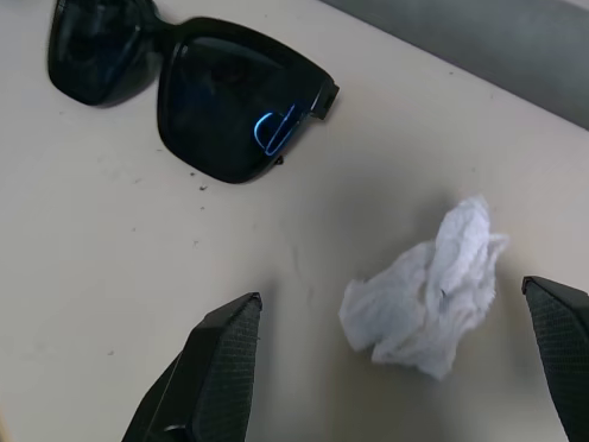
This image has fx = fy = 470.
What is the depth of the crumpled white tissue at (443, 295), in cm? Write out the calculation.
Real size ≈ 4.9 cm
Opposite edges: (373, 346), (500, 255)
Size in pixels = √((500 − 373)² + (346 − 255)²) = 156 px
Distance = focal length × real size ÷ size in pixels = 470 × 4.9 ÷ 156 = 14.8 cm
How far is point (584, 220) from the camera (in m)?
0.157
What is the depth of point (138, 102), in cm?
19.9
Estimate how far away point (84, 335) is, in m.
0.161
